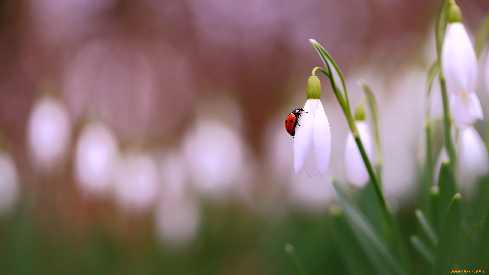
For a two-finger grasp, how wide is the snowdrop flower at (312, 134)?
approximately 0.3 in
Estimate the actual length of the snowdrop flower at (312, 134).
approximately 1.0 in
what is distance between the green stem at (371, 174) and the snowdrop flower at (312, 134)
approximately 0.7 in
